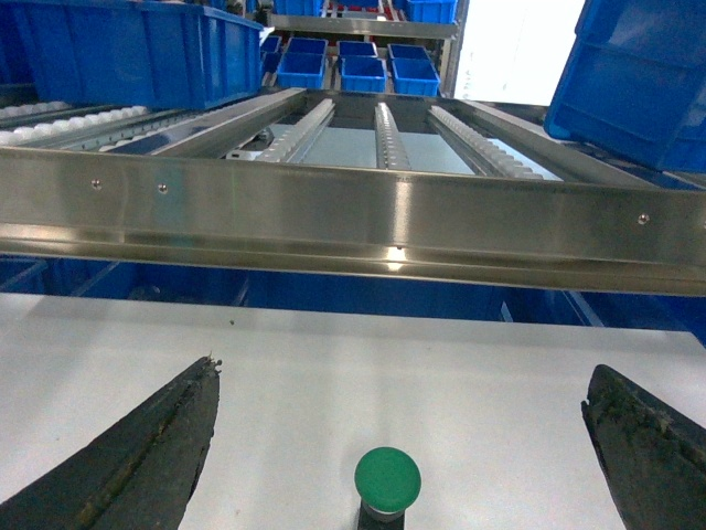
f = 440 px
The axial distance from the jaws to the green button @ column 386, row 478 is 3 in.
